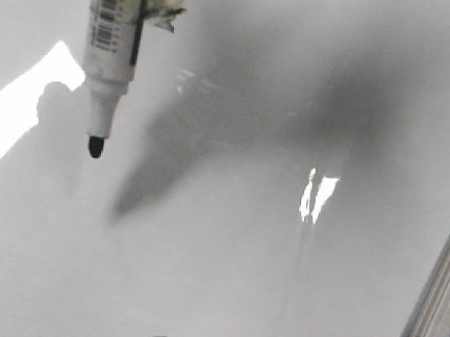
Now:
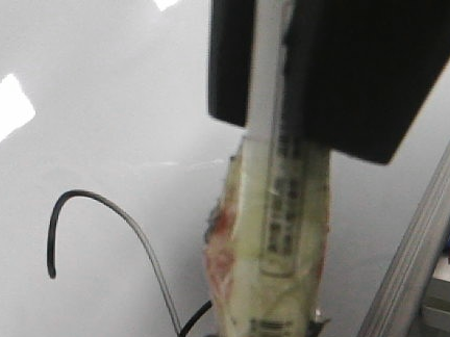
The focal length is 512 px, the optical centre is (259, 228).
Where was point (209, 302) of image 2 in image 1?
hidden
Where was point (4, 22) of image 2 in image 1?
out of view
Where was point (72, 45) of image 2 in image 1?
out of view
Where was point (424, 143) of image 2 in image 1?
out of view
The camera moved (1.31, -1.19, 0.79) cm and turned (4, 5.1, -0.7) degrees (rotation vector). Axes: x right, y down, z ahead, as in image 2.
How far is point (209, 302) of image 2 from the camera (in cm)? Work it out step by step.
Match in image 1: hidden, so can't triangulate
Depth ≈ 20.1 cm
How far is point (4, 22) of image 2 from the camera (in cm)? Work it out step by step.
Match in image 1: out of view, so can't triangulate
Depth ≈ 21.1 cm
